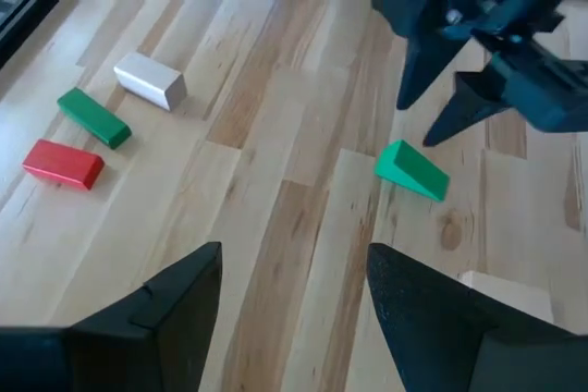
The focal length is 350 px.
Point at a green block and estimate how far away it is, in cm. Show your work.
Pixel: (89, 114)
Endpoints: (85, 129), (102, 106)
Span in the image = sqrt((102 - 85)**2 + (129 - 106)**2) = 29 px
True span ~ 2.7 cm
Distance from the camera = focal length * true span / span in the image = 350 * 2.7 / 29 = 32.6 cm
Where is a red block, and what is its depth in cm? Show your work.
Pixel: (56, 162)
Endpoints: (29, 154), (98, 174)
Span in the image = sqrt((98 - 29)**2 + (174 - 154)**2) = 72 px
True span ~ 6.4 cm
Distance from the camera = focal length * true span / span in the image = 350 * 6.4 / 72 = 31.1 cm
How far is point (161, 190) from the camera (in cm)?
31.4
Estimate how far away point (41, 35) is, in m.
0.393
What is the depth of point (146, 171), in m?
0.322
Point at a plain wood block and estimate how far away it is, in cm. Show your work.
Pixel: (148, 77)
Endpoints: (117, 63), (184, 96)
Span in the image = sqrt((184 - 117)**2 + (96 - 63)**2) = 75 px
True span ~ 7.0 cm
Distance from the camera = focal length * true span / span in the image = 350 * 7.0 / 75 = 32.7 cm
